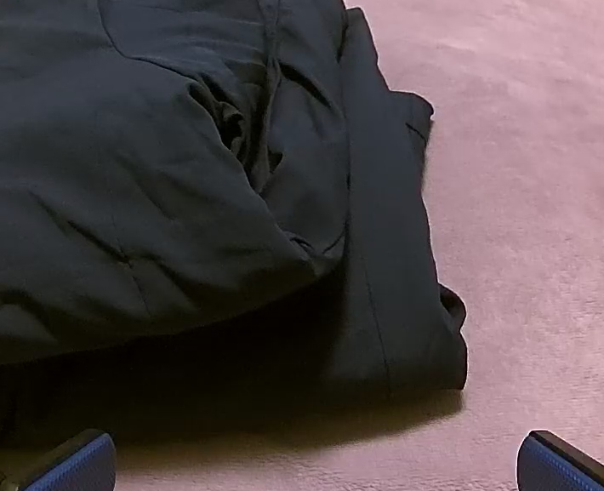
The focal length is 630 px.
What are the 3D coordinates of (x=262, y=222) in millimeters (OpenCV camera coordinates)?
(-14, -8, 218)

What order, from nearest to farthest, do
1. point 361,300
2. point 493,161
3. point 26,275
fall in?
point 26,275 < point 361,300 < point 493,161

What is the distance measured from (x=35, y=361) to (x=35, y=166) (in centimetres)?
8.0

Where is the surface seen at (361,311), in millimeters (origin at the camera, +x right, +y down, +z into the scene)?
(24, 27, 259)

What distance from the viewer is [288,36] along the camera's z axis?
349 mm

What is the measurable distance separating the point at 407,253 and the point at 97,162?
0.134m

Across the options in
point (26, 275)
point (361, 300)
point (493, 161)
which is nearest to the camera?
point (26, 275)

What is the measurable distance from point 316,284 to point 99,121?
0.110 m

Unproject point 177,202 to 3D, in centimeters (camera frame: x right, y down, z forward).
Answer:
(-4.4, -1.5, 22.1)

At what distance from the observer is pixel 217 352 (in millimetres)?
255

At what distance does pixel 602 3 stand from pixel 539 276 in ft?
1.166

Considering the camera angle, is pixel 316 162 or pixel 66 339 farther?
pixel 316 162

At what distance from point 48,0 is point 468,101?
288mm

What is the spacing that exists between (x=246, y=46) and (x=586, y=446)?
25.0cm

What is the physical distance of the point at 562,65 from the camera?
456mm

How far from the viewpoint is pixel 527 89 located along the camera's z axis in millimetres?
436

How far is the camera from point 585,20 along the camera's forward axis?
50.1cm

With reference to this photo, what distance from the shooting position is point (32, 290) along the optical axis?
213 mm

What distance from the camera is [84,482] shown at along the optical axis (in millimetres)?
106

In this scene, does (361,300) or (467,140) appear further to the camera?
(467,140)

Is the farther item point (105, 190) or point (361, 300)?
point (361, 300)

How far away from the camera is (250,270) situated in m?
0.219

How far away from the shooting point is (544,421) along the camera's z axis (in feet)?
0.864
